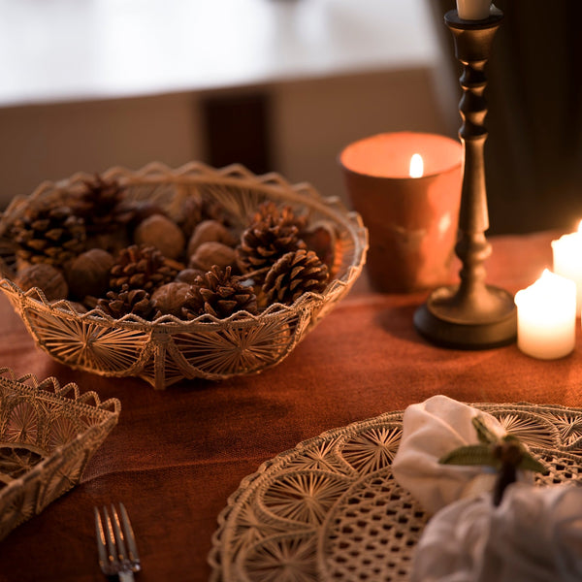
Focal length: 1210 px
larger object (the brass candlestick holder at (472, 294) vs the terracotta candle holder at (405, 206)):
The brass candlestick holder
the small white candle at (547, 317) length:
0.065 m
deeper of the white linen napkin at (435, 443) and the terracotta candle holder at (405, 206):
The terracotta candle holder
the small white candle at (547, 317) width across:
0.044 m
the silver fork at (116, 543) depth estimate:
0.751 m
